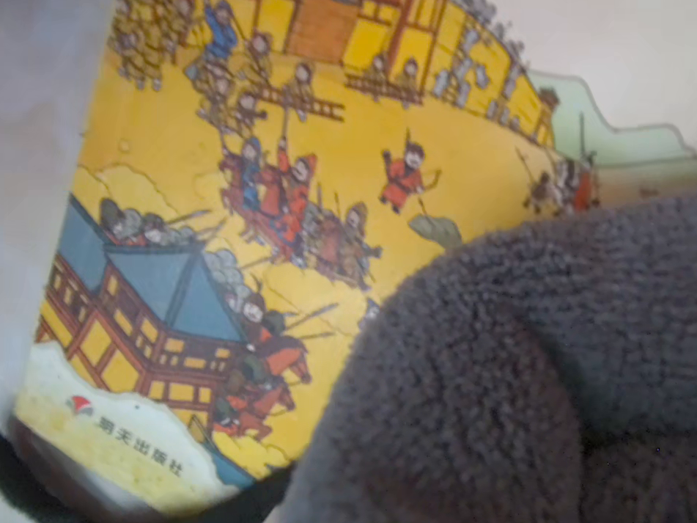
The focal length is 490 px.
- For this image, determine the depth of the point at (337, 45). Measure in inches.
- roughly 3.9in
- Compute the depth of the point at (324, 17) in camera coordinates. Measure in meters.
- roughly 0.099m
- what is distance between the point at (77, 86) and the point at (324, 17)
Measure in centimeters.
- roughly 5.9cm
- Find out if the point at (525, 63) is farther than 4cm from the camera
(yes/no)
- yes
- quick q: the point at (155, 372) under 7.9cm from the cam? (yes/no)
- no
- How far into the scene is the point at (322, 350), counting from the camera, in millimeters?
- roughly 109mm
